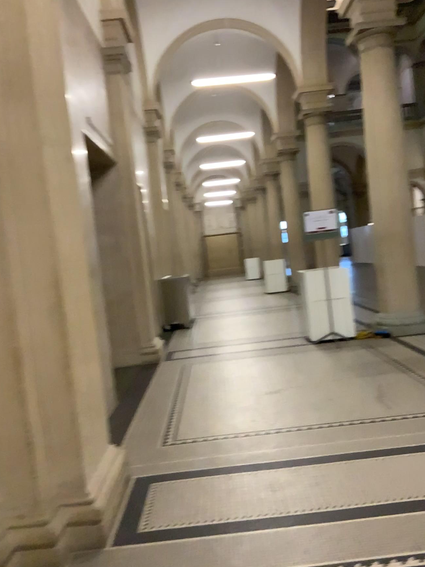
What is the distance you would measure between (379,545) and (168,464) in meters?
1.56

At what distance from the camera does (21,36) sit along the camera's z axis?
2.67 m

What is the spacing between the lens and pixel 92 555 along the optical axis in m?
2.58

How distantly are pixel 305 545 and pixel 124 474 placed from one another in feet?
4.75

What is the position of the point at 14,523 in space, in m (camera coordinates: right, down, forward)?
(-0.92, 1.11, 2.45)

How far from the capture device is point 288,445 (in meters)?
3.65

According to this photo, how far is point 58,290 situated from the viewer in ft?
8.82

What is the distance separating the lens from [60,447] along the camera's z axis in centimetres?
272

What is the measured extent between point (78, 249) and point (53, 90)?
2.90 feet

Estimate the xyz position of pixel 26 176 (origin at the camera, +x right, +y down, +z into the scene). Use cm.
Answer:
(-93, -54, 265)

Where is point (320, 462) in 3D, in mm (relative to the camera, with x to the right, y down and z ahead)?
(681, 1128, 3305)

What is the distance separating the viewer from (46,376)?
2652 mm

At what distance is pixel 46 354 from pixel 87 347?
420 mm

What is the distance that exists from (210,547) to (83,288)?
5.05ft

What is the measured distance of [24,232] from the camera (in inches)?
103

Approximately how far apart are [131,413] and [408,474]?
2.58 m

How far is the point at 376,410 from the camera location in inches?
162

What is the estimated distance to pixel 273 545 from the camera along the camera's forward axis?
2.45 meters
